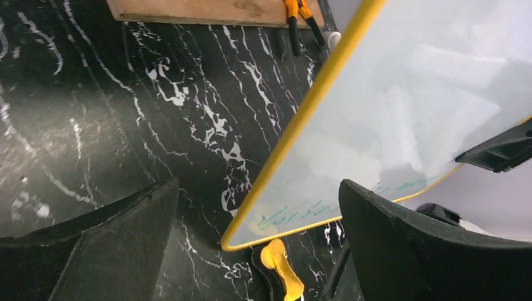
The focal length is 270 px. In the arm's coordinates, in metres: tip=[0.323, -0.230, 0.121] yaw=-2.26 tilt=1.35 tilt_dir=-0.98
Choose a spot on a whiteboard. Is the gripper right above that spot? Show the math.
Whiteboard: pixel (421, 89)
Going straight down, the gripper lands at: (153, 203)
Offset right in the picture ≈ 0.054 m
Offset up in the picture ≈ 0.055 m
Picture right, in the arm's axes = (cos(yaw), sin(yaw)) = (cos(-2.26), sin(-2.26)) = (-0.636, -0.772)
Picture up, in the arm's axes = (-sin(yaw), cos(yaw)) = (0.772, -0.636)
Move = offset right × picture right + offset up × picture up = 0.054 × (-0.636, -0.772) + 0.055 × (0.772, -0.636) = (0.008, -0.077) m
New position = tip + move = (0.323, -0.230) + (0.008, -0.077) = (0.331, -0.307) m
Distance to move = √(0.008² + (-0.077)²) = 0.077 m
Lined up (within 0.02 m)? 0.077 ≥ 0.02, so no
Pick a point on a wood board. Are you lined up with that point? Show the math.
Wood board: pixel (255, 12)
Going straight down, the gripper lands at: (153, 203)
Offset right in the picture ≈ 0.097 m
Offset up in the picture ≈ 0.259 m
Picture right, in the arm's axes = (cos(yaw), sin(yaw)) = (cos(-2.26), sin(-2.26)) = (-0.636, -0.772)
Picture up, in the arm's axes = (-sin(yaw), cos(yaw)) = (0.772, -0.636)
Move = offset right × picture right + offset up × picture up = 0.097 × (-0.636, -0.772) + 0.259 × (0.772, -0.636) = (0.138, -0.240) m
New position = tip + move = (0.323, -0.230) + (0.138, -0.240) = (0.461, -0.470) m
Distance to move = √(0.138² + (-0.240)²) = 0.277 m
Lined up (within 0.02 m)? 0.277 ≥ 0.02, so no
